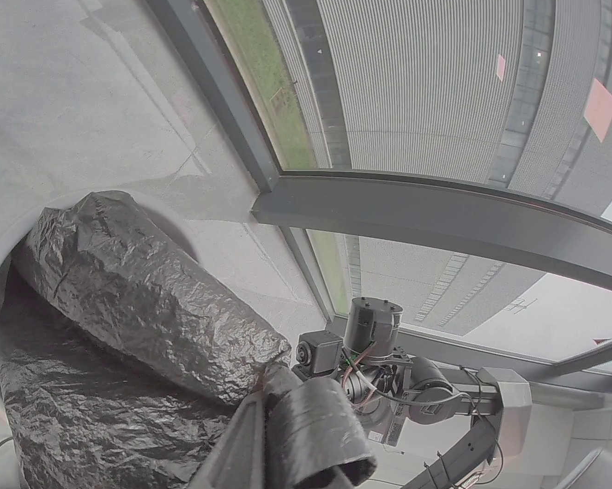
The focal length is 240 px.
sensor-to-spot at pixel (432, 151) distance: 20.9 inches
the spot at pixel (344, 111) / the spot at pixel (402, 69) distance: 6.3 inches
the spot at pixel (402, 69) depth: 15.8 inches
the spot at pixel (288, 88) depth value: 19.9 inches
